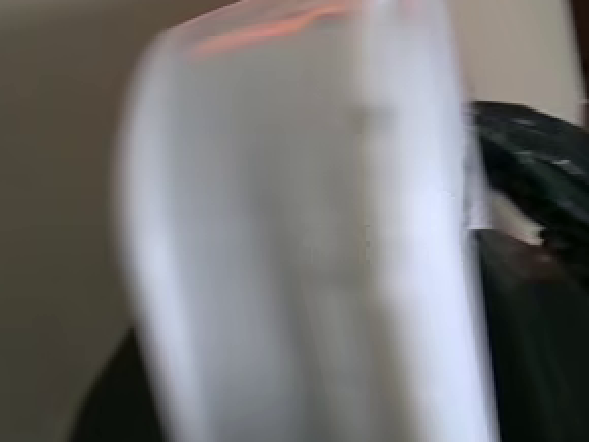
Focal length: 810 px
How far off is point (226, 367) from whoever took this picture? 8.2 centimeters
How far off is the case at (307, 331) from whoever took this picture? 8.0 centimeters
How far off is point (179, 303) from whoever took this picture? 8.3 centimeters
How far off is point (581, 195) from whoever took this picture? 27.6 centimeters
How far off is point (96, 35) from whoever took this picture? 15.0 centimeters
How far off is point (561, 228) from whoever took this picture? 28.8 centimeters
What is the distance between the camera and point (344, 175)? 7.8 centimeters
